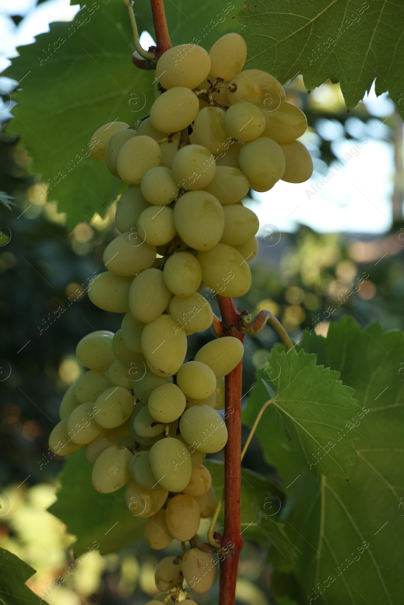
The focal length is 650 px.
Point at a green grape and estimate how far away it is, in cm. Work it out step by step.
Location: (163, 345)
Edges: (158, 318), (171, 374)
Span in pixels = sqrt((171 - 158)^2 + (374 - 318)^2) = 57 px
Physical span: about 2.6 cm
Depth = focal length * physical span / span in pixels = 650 * 2.6 / 57 = 29.6 cm
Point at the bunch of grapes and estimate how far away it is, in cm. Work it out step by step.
Location: (168, 279)
Edges: (159, 588), (223, 37)
Span in pixels = sqrt((223 - 159)^2 + (588 - 37)^2) = 555 px
Physical span: about 25.8 cm
Depth = focal length * physical span / span in pixels = 650 * 25.8 / 555 = 30.2 cm
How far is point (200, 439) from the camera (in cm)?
29.8
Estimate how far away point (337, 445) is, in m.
0.354
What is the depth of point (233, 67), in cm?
30.8
